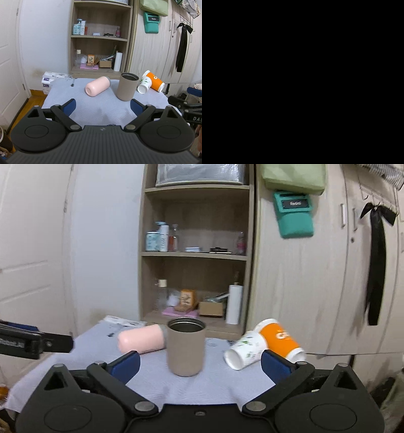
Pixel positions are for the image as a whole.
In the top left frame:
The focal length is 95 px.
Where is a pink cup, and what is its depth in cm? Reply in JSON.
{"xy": [97, 86], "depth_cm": 37.7}
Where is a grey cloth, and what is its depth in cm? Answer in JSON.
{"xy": [101, 113], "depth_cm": 30.6}
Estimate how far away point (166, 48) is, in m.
0.690
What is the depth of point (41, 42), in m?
0.951
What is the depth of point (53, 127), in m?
0.055
